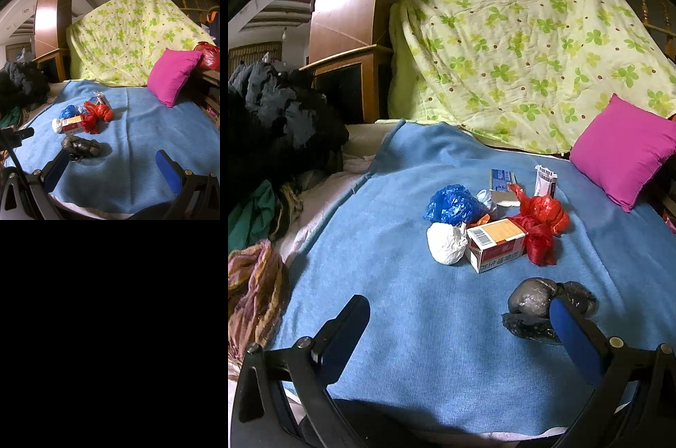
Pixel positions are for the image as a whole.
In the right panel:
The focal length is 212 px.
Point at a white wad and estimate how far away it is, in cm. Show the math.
Location: (447, 242)
Opposite edges: (447, 224), (447, 264)
Apparent size = 264 − 224 = 40 px
Actual size ≈ 5.4 cm
Depth = focal length × actual size / apparent size = 212 × 5.4 / 40 = 28.6 cm
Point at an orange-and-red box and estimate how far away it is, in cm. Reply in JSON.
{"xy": [495, 242], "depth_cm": 27.1}
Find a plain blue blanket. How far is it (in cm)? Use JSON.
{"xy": [424, 344], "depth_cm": 21.0}
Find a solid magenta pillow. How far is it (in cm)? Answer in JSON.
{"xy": [628, 151], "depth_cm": 42.7}
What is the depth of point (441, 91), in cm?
74.6
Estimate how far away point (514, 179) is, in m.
0.435
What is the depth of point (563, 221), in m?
0.330
